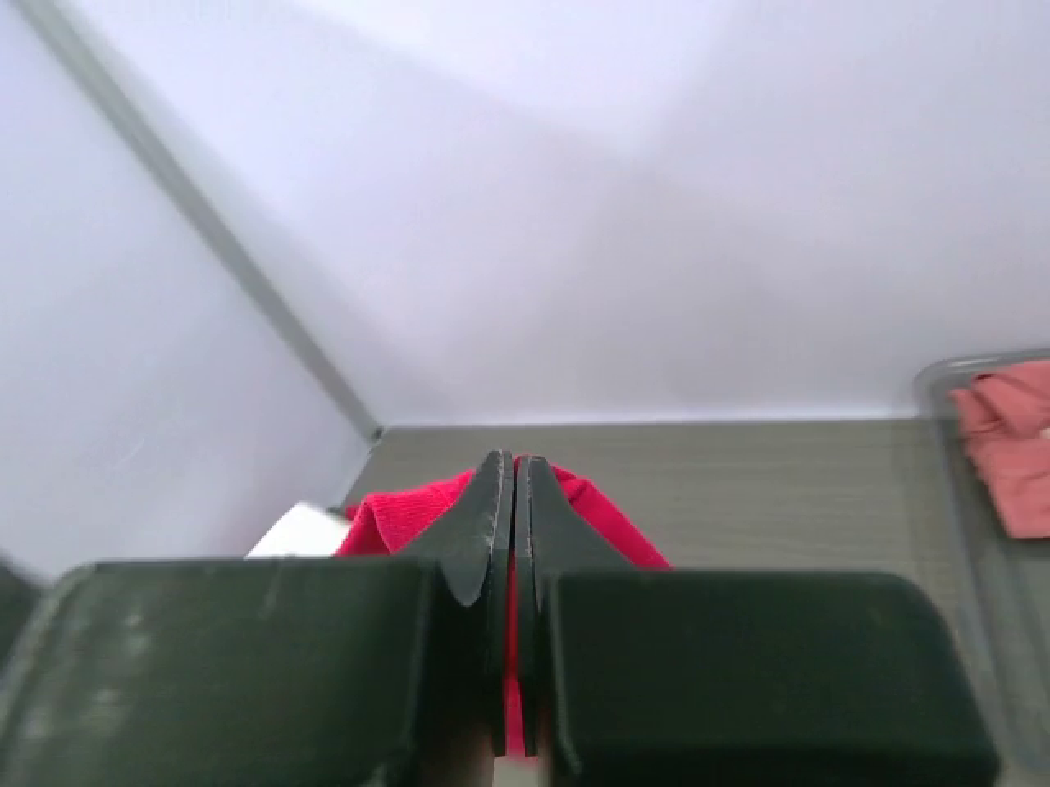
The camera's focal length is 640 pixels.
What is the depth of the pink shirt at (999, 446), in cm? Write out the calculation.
Physical size ~ 15.0 cm
Opposite edges: (999, 369), (999, 518)
Size in the image = 518 - 369 = 149 px
Distance = focal length * physical size / size in the image = 640 * 15.0 / 149 = 64.4 cm
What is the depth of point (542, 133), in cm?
67.0
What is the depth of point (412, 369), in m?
1.037
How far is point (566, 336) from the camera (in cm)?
87.2
